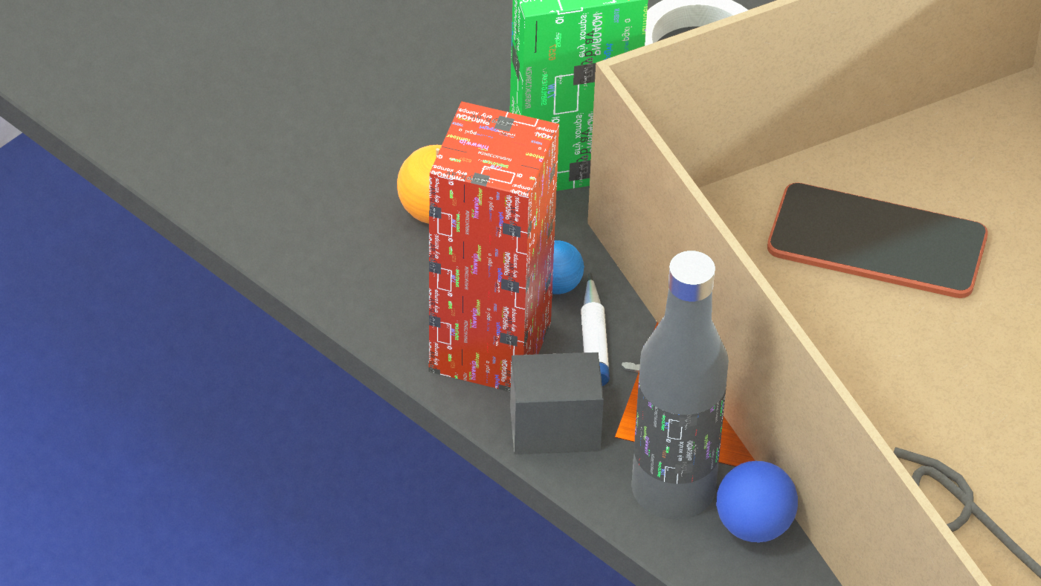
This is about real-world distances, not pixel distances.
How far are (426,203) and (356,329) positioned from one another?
11.2 cm

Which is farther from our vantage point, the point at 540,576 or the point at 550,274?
the point at 540,576

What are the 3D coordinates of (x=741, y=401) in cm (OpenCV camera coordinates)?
(15.7, 7.7, 253.2)

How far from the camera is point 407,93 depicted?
9.138 feet

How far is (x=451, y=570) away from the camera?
3.232 meters

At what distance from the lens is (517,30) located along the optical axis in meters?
2.610

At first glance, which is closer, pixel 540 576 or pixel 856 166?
pixel 856 166

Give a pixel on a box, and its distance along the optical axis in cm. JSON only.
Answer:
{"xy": [491, 243], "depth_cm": 247.2}

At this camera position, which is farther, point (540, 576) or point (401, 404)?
point (540, 576)

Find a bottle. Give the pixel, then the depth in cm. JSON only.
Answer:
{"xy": [681, 398], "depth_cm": 241.1}

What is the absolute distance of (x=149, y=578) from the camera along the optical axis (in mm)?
3219

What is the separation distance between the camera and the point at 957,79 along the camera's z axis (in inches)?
109.44

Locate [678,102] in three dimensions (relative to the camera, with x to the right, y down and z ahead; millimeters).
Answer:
(117, -140, 2636)

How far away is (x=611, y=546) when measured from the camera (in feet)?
8.196

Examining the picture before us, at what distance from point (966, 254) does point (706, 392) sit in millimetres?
344

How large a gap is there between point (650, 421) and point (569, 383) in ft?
0.303

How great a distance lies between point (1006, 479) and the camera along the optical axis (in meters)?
2.536

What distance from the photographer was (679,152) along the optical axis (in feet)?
8.785

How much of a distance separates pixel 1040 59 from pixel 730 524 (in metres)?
0.542
